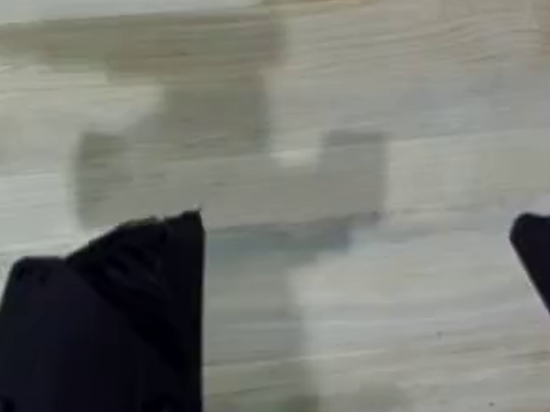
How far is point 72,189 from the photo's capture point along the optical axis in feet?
1.37

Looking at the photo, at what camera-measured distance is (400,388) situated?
48.5 centimetres

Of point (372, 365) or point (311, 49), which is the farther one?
point (372, 365)

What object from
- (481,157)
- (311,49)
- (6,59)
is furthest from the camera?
(481,157)

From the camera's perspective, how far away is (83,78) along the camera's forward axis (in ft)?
1.33

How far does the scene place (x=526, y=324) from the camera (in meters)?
0.49

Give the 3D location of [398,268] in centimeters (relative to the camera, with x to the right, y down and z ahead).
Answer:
(8.1, 4.1, 46.9)

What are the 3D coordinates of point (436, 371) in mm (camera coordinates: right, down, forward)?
(109, 113, 488)

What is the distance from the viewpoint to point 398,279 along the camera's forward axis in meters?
0.47

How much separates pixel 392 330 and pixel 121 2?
278 mm

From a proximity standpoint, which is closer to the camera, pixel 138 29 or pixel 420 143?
pixel 138 29

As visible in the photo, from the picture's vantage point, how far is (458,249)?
0.47 metres

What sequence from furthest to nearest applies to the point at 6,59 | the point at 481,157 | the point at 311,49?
the point at 481,157 → the point at 311,49 → the point at 6,59

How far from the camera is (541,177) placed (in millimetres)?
478

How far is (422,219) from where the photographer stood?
46.6 cm

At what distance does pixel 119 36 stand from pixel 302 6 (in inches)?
4.52

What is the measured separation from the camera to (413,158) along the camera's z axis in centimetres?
45.8

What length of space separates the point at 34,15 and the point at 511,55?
0.993 ft

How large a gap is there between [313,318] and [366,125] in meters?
0.13

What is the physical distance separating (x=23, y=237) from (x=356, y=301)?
22.1cm

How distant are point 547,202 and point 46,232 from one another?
33.0cm

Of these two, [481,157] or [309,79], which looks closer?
[309,79]

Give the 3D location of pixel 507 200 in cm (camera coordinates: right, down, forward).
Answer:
(15.3, -0.4, 47.6)
